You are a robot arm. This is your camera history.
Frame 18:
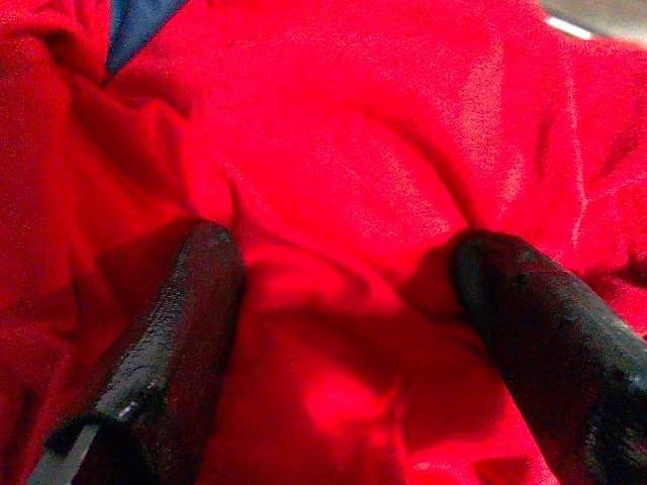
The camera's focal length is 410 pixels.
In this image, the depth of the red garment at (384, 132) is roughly 99 mm.
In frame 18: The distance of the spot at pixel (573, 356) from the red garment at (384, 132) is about 61 mm.
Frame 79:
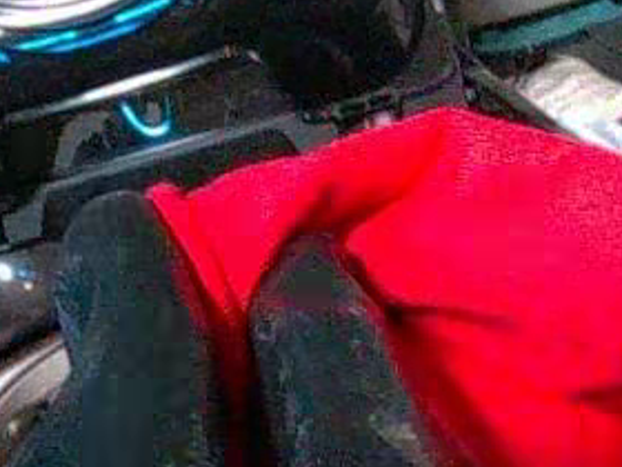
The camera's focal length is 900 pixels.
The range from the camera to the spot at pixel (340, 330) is 74 mm.
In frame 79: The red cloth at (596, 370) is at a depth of 93 mm.
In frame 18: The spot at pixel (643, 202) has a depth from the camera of 105 mm.
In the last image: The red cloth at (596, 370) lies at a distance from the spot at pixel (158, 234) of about 44 mm.
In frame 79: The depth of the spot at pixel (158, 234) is 86 mm.
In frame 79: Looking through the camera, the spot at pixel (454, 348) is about 97 mm away.
